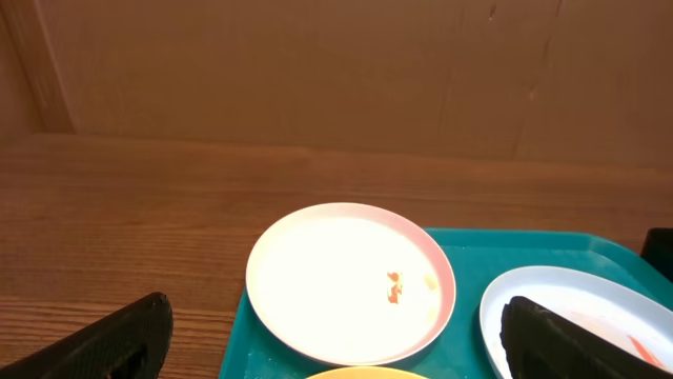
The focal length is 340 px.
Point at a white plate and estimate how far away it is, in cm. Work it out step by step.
Position in the image: (350, 279)
Opposite edges: (246, 283), (454, 283)
Size in pixels = 454 - 246 = 208 px
True size ≈ 18.3 cm
Distance = focal length × true size / size in pixels = 340 × 18.3 / 208 = 29.9 cm
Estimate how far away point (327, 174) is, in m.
0.53
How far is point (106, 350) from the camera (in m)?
0.07
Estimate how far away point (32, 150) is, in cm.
54.8
